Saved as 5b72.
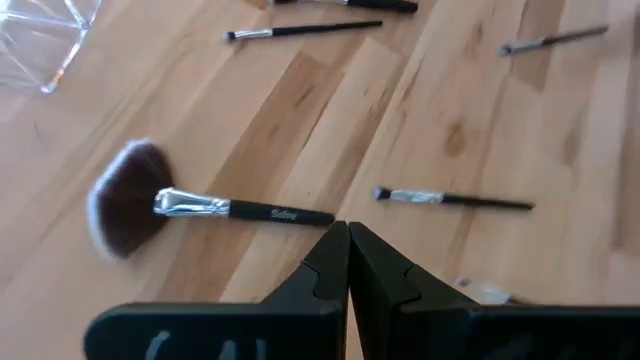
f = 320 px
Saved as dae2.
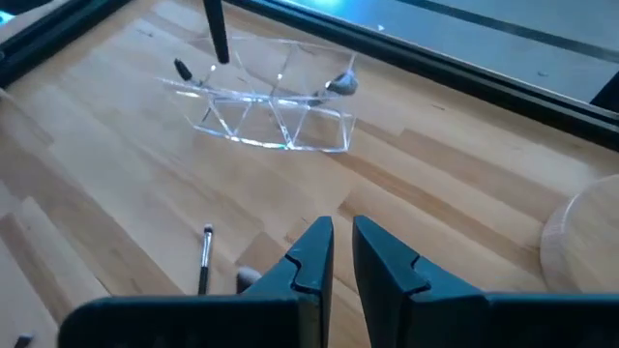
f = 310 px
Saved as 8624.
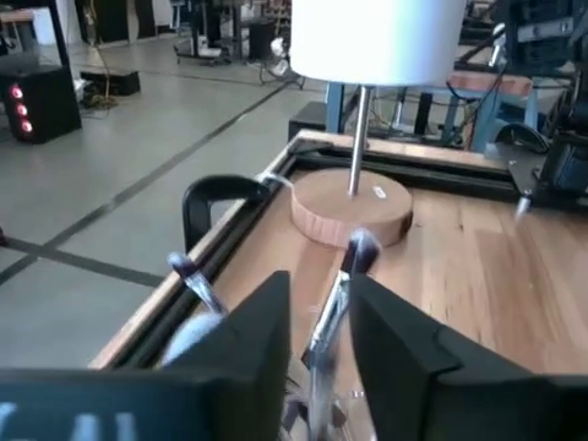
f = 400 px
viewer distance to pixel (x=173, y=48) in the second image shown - 43.5 centimetres
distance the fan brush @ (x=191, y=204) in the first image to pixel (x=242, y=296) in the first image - 6.9 centimetres
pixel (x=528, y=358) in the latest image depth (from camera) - 30.8 centimetres
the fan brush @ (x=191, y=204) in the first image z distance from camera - 21.5 centimetres
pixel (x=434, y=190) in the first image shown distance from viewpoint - 26.1 centimetres
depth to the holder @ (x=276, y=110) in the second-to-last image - 34.7 centimetres
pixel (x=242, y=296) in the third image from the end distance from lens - 21.1 centimetres
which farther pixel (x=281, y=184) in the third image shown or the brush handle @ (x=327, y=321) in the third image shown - Pixel (x=281, y=184) in the third image shown
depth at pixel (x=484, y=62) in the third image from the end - 31.3 centimetres
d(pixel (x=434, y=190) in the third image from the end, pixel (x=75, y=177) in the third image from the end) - 25.8 centimetres
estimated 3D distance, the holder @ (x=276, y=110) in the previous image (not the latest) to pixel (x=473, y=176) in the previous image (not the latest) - 20.9 centimetres
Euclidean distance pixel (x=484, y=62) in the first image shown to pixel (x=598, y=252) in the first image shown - 19.7 centimetres
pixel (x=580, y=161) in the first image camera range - 30.0 centimetres
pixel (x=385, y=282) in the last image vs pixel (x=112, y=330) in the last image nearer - Pixel (x=385, y=282) in the last image
